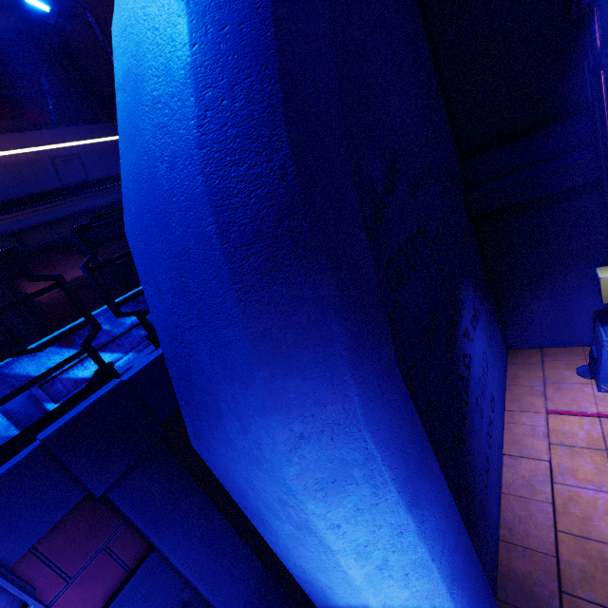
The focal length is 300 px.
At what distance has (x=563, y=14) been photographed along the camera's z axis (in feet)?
15.2

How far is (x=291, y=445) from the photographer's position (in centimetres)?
150

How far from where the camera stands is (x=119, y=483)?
233cm

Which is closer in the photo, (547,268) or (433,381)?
(433,381)

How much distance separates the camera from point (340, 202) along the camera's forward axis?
5.42ft

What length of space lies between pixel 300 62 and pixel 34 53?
10.5 meters

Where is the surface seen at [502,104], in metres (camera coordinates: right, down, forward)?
(3.57, -3.60, 5.48)

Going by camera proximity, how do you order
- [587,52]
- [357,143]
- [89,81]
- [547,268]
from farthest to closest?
[89,81]
[547,268]
[587,52]
[357,143]

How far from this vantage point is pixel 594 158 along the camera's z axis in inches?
187

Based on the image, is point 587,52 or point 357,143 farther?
point 587,52

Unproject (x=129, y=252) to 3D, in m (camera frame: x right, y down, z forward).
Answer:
(-1.64, -0.49, 2.86)

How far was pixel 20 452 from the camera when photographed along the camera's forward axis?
2.05 m

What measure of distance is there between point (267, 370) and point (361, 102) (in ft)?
8.89

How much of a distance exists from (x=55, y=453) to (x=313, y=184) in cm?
242

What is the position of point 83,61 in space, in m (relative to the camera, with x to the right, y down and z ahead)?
(-5.66, -6.22, 7.79)

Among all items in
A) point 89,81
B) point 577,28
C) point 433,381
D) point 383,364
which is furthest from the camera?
point 89,81

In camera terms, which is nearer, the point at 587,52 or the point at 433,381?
the point at 433,381

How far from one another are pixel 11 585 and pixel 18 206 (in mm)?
7512

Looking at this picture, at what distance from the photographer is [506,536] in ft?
14.0

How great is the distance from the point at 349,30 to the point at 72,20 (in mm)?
8534

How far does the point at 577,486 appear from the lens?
14.5 feet

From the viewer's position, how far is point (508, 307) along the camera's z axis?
22.4ft

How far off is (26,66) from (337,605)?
12029 mm
